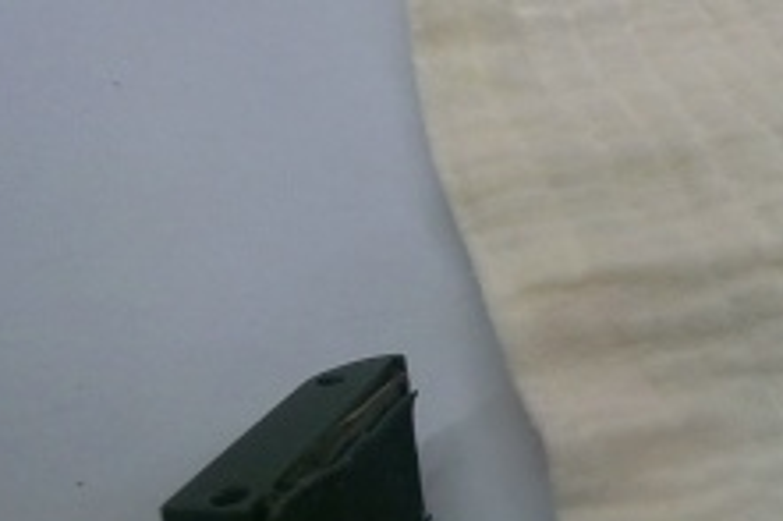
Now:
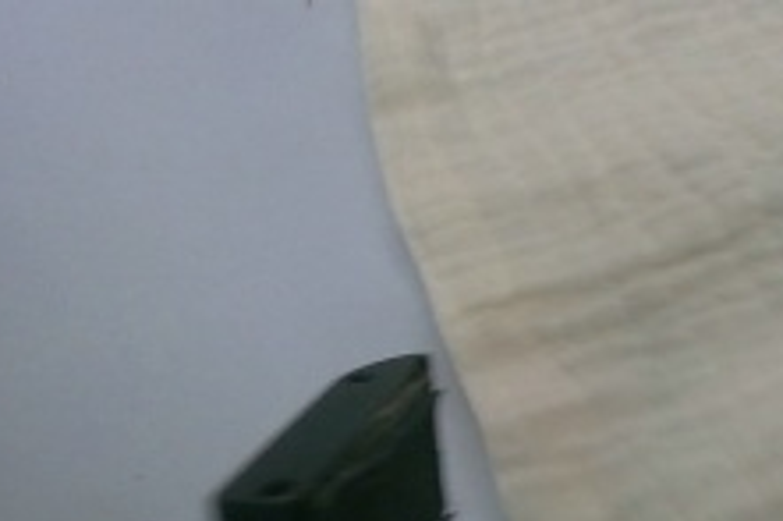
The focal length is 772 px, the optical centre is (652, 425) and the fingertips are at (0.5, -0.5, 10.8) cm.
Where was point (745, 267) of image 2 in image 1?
out of view
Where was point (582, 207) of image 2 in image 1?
[677, 182]
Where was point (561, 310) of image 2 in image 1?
[648, 302]
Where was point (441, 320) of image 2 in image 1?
[491, 302]
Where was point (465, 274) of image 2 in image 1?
[527, 248]
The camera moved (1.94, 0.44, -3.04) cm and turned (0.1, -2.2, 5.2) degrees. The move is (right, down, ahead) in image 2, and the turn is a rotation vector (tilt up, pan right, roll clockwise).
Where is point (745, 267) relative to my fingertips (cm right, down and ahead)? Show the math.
In image 1: out of view, so can't triangulate
Depth ≈ 14.9 cm
Right of the camera = (x - centre x) × depth / focal length = (745 - 652) × 14.9 / 772 = 1.8 cm
Down from the camera = (y - centre y) × depth / focal length = (267 - 425) × 14.9 / 772 = -3.0 cm
From the fingertips = (right, down, depth) - fingertips = (1.8, -3.0, 14.9) - (0.5, -0.5, 10.8) = (1.3, -2.5, 4.1) cm
Between the fingers? no
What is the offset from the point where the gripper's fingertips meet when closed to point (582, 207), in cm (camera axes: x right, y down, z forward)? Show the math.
In image 1: (677, 182)
Lens distortion: small
Corrected for the turn = (677, 182) rotated by (-0.1, 2.2, -5.2) degrees = (685, 181)
Disparity in x = 685 - 582 = 103 px
Pixels from centre = 685 - 652 = 33 px
Depth = (focal length × move right - pixels from centre × move ahead) / disparity = (772 × 1.94 - 33 × (-3.04)) / 103 = (1497.68 - (-100.32)) / 103 = 1598 / 103 = 15.5 cm
Right of the camera = (x - centre x) × depth / focal length = (582 - 652) × 15.5 / 772 = -1.4 cm
Down from the camera = (y - centre y) × depth / focal length = (207 - 425) × 15.5 / 772 = -4.4 cm
From the fingertips = (right, down, depth) - fingertips = (-1.4, -4.4, 15.5) - (0.5, -0.5, 10.8) = (-1.9, -3.9, 4.7) cm
Between the fingers? no
